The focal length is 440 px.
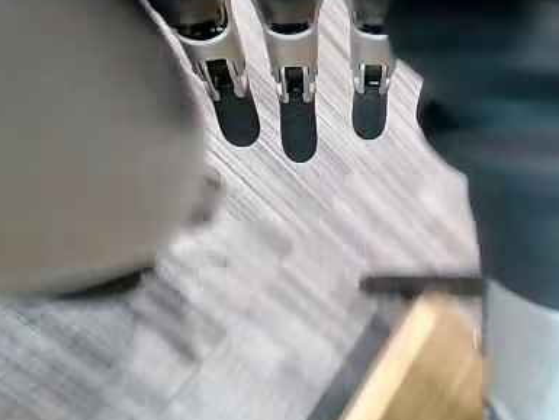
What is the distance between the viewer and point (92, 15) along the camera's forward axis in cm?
8.6

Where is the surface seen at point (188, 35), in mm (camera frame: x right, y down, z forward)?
(-21, -41, 106)

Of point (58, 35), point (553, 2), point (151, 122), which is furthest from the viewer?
point (151, 122)

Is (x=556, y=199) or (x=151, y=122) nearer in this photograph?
(x=556, y=199)

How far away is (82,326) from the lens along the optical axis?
41.1 cm

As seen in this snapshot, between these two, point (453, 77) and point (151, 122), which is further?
point (151, 122)

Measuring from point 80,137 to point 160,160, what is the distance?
0.027 metres

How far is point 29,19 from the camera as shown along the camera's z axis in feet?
0.252

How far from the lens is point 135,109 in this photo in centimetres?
10.4

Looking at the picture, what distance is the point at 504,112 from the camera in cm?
4.7

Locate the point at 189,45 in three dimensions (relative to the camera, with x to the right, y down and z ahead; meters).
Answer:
(-0.022, -0.040, 0.112)

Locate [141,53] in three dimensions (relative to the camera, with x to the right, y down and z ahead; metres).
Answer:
(-0.029, -0.034, 0.100)

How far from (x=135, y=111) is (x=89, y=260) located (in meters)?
0.043

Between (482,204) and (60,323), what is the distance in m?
0.424

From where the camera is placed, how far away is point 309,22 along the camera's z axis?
12.0 cm

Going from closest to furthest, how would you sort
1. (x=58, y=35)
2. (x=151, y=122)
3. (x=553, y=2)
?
(x=553, y=2) → (x=58, y=35) → (x=151, y=122)

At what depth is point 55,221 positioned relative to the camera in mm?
104

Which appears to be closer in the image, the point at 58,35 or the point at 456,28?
the point at 456,28

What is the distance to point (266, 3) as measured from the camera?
0.100m

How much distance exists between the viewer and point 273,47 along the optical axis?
0.432ft

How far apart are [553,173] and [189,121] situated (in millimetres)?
102

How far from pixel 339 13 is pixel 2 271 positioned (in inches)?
21.13
